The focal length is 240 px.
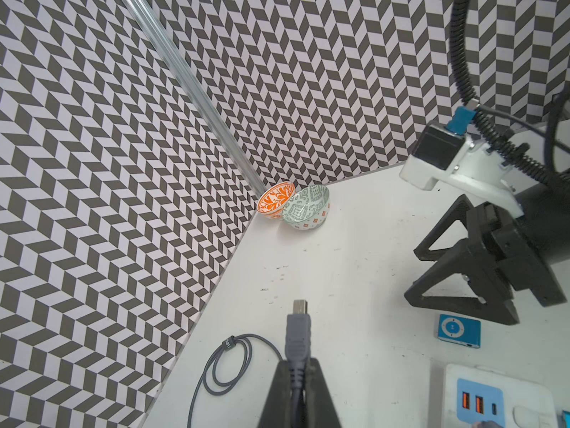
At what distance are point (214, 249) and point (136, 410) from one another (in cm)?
33.2

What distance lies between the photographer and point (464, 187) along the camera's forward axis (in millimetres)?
188

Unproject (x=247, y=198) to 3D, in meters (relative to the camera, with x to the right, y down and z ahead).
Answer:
(-0.114, -0.040, 0.755)

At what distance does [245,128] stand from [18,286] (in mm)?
548

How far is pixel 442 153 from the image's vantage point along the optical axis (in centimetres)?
18.9

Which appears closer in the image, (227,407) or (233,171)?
(227,407)

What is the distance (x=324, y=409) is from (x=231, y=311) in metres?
0.462

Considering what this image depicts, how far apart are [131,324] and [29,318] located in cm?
13.9

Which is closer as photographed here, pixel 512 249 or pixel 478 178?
pixel 512 249

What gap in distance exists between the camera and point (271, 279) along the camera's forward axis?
0.492 m

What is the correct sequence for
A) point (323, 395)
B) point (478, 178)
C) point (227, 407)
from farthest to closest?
point (227, 407), point (478, 178), point (323, 395)

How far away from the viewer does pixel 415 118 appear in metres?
0.558

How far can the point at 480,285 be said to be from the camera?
7.21 inches

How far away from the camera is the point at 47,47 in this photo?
0.419 metres

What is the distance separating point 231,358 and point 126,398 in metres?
0.199

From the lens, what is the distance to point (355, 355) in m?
0.310

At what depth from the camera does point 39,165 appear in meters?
0.380

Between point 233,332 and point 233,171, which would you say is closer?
point 233,332

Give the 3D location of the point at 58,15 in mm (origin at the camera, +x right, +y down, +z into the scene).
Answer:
(-390, -318, 441)

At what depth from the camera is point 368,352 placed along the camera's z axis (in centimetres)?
30.4

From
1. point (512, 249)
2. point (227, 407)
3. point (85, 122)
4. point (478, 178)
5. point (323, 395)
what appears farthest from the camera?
point (85, 122)

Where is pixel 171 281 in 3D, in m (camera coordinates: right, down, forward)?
(-0.246, 0.139, 0.511)

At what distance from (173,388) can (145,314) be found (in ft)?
0.456
